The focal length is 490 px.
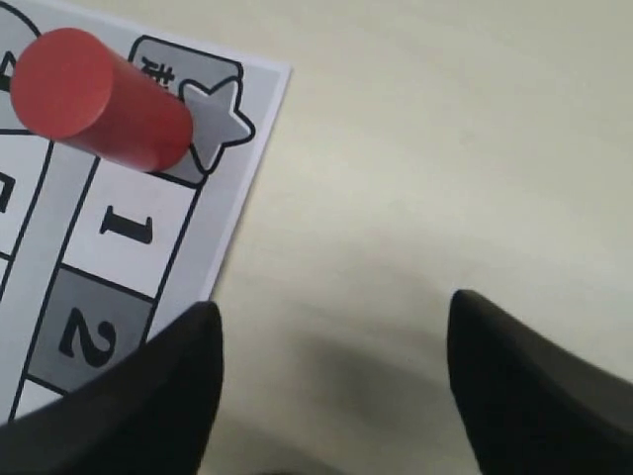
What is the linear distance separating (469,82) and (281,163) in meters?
0.076

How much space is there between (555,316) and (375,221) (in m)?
0.069

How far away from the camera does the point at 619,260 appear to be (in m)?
0.166

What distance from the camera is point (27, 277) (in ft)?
0.662

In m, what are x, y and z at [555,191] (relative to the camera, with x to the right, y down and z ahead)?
(0.084, -0.009, 0.172)

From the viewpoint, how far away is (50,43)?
14.7 centimetres

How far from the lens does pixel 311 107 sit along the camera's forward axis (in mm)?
189

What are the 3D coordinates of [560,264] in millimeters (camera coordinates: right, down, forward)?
(84, 16, 169)

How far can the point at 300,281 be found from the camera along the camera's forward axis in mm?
183

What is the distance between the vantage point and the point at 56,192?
0.203m

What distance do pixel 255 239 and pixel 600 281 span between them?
12.2 centimetres

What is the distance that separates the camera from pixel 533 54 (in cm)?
17.8

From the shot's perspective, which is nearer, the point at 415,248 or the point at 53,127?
the point at 53,127

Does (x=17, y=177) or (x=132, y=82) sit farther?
(x=17, y=177)

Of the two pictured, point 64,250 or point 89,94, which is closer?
point 89,94

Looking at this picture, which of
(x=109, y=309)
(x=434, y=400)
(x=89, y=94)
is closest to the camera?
(x=89, y=94)

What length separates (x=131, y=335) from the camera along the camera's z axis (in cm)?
19.1

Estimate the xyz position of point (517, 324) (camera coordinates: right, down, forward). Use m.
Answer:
(0.040, 0.021, 0.097)

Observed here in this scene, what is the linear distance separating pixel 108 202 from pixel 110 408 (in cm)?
14.3

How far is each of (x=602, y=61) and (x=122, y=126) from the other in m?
0.165

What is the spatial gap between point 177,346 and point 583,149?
0.151 meters

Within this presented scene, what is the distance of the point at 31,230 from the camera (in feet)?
0.668

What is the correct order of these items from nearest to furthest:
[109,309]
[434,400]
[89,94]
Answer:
[89,94]
[434,400]
[109,309]
